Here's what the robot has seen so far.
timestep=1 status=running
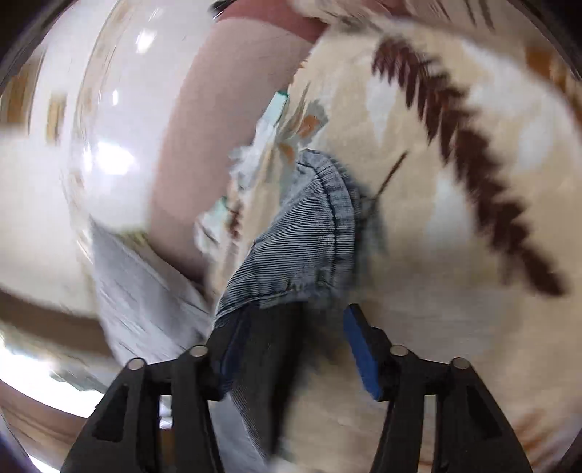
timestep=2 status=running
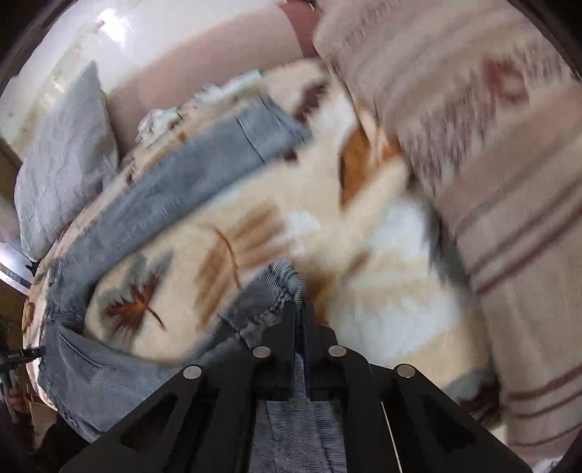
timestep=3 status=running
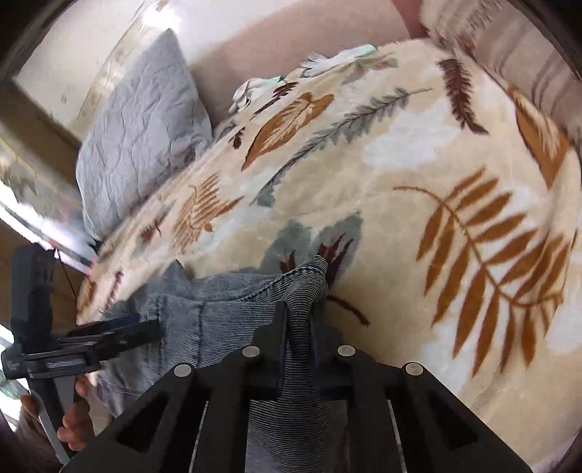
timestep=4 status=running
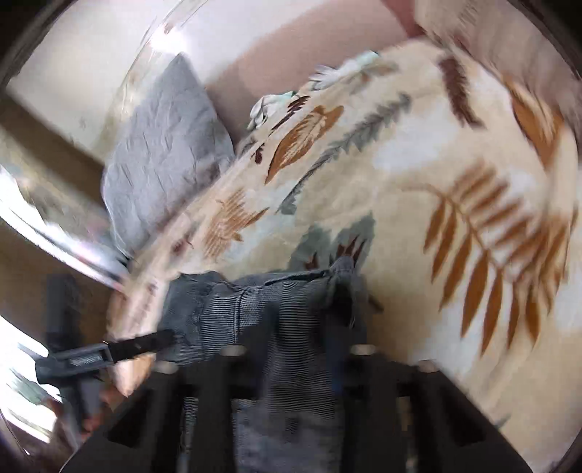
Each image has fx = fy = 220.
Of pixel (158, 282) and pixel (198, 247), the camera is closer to pixel (198, 247).
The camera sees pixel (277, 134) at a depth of 405 mm.
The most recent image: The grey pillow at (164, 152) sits 461 mm from the camera.
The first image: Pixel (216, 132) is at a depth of 366 mm.
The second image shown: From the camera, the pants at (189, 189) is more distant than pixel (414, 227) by 98 mm.
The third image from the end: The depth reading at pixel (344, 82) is 281 mm.
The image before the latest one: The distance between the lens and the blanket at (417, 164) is 167 mm.
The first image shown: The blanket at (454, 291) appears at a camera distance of 82 mm.
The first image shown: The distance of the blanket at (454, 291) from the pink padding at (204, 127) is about 450 mm.
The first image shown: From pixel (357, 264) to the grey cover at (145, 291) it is 429 mm.
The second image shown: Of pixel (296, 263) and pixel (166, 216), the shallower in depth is pixel (296, 263).
